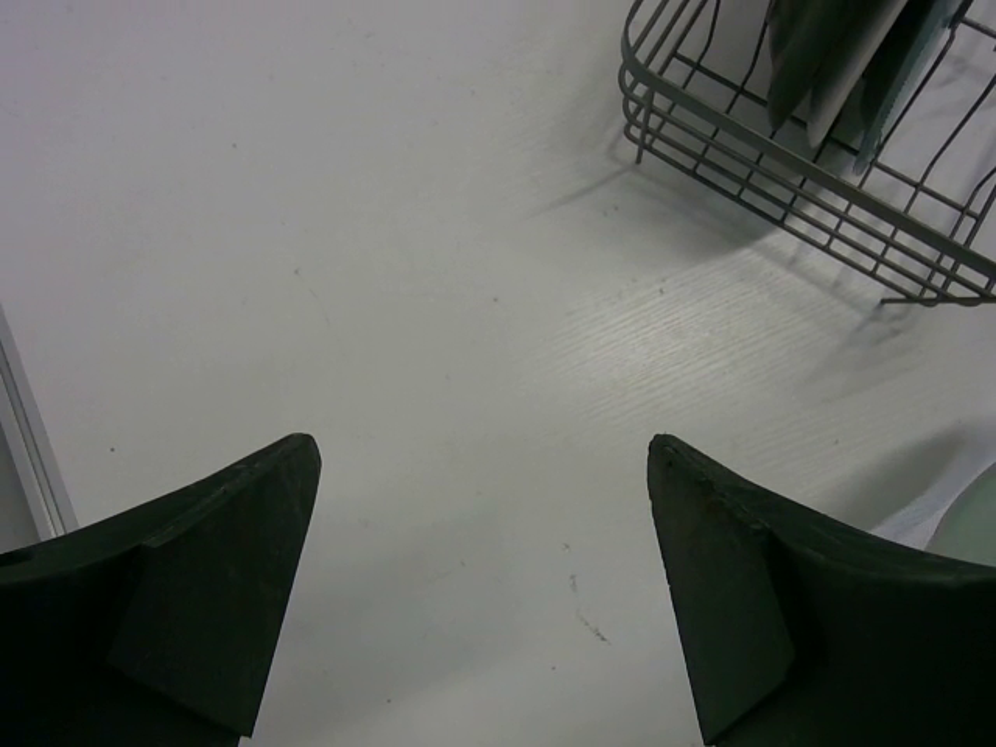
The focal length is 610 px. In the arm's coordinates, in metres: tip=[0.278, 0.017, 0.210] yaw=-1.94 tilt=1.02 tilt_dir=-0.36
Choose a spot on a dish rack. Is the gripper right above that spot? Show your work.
Dish rack: pixel (900, 224)
Going straight down, the gripper lands at: (496, 459)
Gap right in the image ≈ 0.179 m
Gap up in the image ≈ 0.099 m
Image right, in the arm's axes = (cos(yaw), sin(yaw)) = (cos(-1.94), sin(-1.94)) = (-0.361, -0.933)
Image up, in the arm's axes = (-sin(yaw), cos(yaw)) = (0.933, -0.361)
Move = gap right * image right + gap up * image up = 0.179 * (-0.361, -0.933) + 0.099 * (0.933, -0.361) = (0.028, -0.203) m
Goal = tip + move = (0.278, 0.017) + (0.028, -0.203) = (0.306, -0.186) m
Distance to move = sqrt(0.028^2 + (-0.203)^2) = 0.205 m
Lined up (within 0.02 m)? 0.205 >= 0.02, so no
